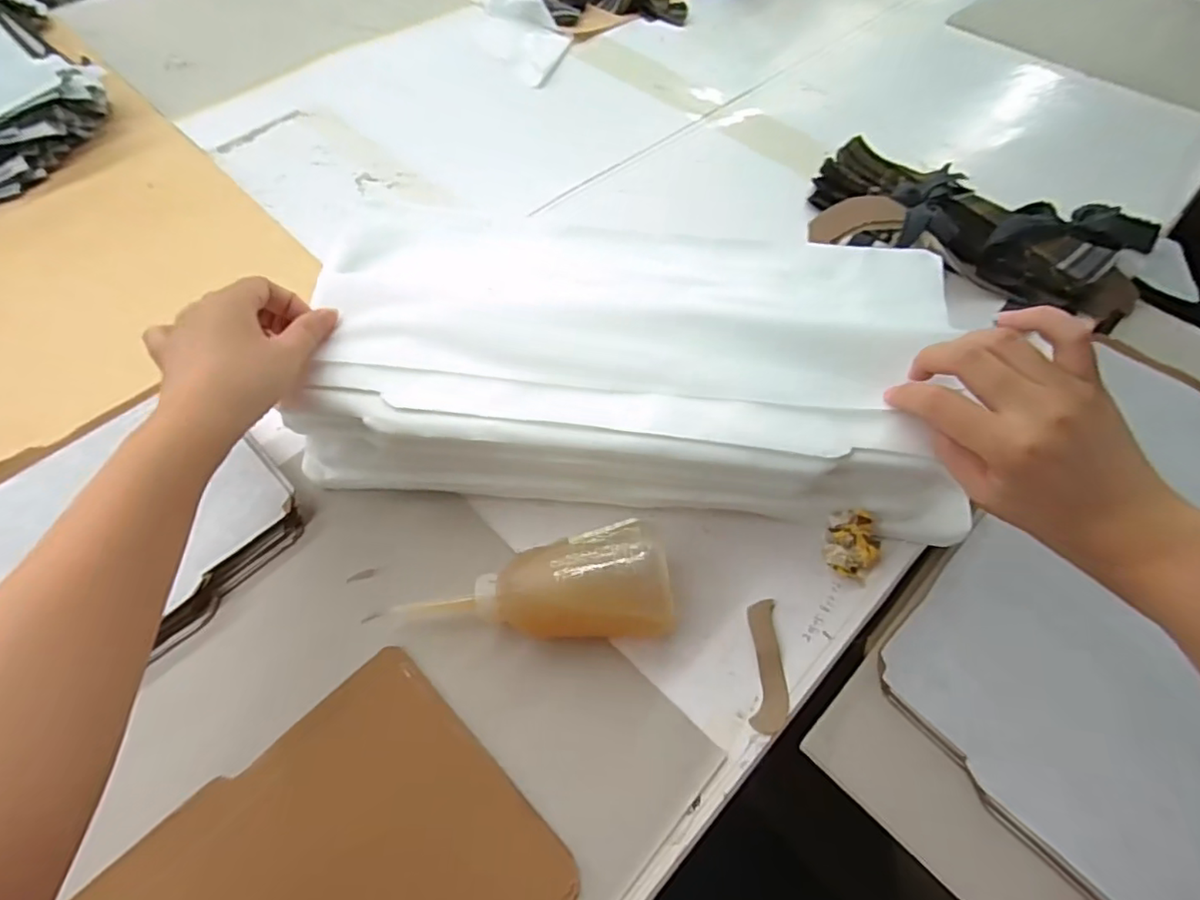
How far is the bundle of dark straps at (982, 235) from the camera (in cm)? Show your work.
Endpoints: (807, 199), (1136, 290)
Real span ≈ 31.4 cm
Apparent span = √((1136 − 807)² + (290 − 199)²) = 341 px
Focal length ≈ 590 px
Depth = focal length × real span / apparent span = 590 × 31.4 / 341 = 54.3 cm
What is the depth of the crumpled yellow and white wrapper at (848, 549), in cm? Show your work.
Endpoints: (851, 510), (851, 579)
Real span ≈ 4.6 cm
Apparent span = 579 − 510 = 69 px
Depth = focal length × real span / apparent span = 590 × 4.6 / 69 = 39.3 cm
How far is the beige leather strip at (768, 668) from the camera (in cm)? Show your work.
Endpoints: (767, 598), (769, 736)
Real span ≈ 8.6 cm
Apparent span = √((769 − 767)² + (736 − 598)²) = 138 px
Depth = focal length × real span / apparent span = 590 × 8.6 / 138 = 36.8 cm
